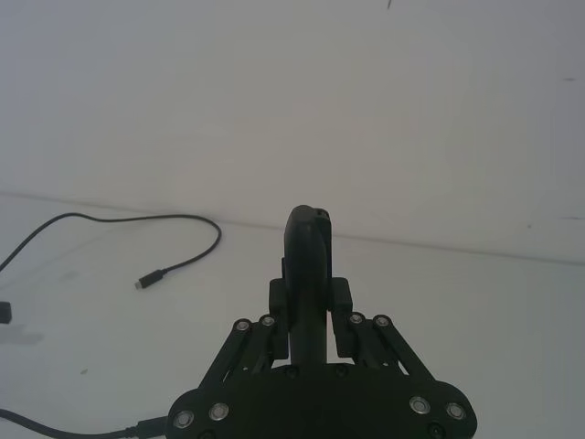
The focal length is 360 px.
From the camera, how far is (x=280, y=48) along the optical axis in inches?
18.37

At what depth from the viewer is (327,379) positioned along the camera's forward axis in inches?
4.35

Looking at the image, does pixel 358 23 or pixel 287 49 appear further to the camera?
pixel 287 49

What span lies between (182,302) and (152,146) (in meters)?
0.289

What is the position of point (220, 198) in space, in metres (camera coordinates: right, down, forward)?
(-0.120, -0.034, 0.588)

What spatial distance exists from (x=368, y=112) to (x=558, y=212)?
0.940 feet

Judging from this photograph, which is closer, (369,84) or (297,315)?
(297,315)

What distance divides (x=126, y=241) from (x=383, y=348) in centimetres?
47.8

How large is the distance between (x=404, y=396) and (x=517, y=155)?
456 millimetres

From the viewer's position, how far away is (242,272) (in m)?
0.459

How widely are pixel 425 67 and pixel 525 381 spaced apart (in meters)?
0.357

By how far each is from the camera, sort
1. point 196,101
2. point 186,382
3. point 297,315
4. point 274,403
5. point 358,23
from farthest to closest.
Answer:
point 196,101, point 358,23, point 186,382, point 297,315, point 274,403

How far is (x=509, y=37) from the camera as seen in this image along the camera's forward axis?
405mm

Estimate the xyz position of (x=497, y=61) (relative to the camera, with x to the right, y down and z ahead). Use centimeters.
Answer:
(23.9, -18.6, 41.8)

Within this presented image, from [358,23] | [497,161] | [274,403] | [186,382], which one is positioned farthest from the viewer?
[497,161]

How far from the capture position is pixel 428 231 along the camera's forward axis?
1.732 feet

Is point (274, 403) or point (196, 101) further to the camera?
point (196, 101)

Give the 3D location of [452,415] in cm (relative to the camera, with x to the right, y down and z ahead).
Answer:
(4.4, 5.4, 9.8)

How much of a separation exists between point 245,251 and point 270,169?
0.432 feet

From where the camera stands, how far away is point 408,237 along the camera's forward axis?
0.538m

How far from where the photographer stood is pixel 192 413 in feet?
0.326

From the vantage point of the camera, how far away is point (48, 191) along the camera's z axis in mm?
667

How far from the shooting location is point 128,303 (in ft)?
1.316
